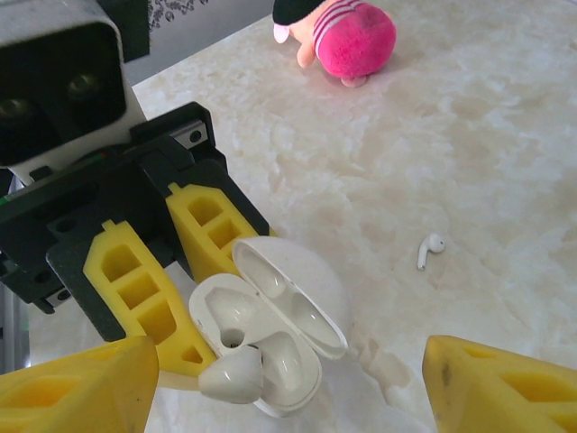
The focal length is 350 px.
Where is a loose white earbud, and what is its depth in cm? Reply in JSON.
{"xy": [433, 246], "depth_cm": 29.3}
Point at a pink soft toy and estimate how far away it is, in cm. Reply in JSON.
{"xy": [347, 40], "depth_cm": 38.7}
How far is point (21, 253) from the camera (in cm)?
12.4
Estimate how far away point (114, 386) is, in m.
0.07
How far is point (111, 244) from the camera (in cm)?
11.3
